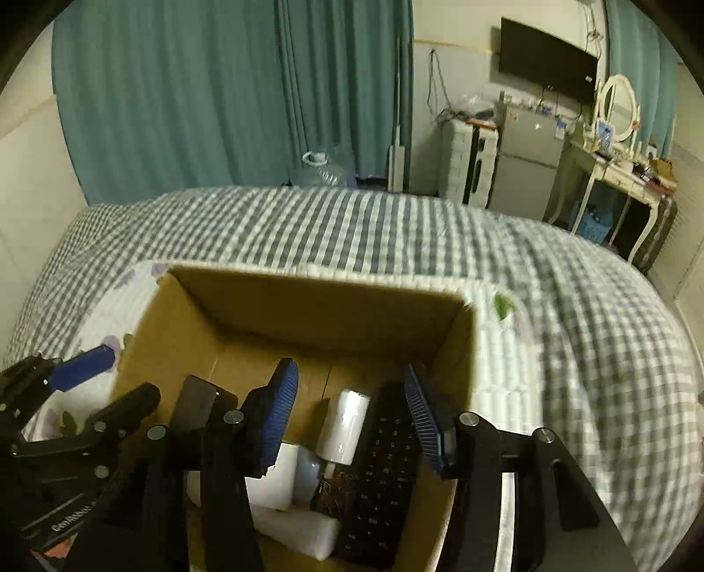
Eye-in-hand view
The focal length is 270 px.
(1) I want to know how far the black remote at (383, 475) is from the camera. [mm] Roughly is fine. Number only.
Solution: 159
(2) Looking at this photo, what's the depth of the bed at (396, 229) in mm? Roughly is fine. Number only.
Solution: 330
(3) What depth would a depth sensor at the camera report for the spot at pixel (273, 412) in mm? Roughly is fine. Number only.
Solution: 82
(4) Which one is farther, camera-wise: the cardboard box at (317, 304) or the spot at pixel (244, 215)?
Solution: spot at pixel (244, 215)
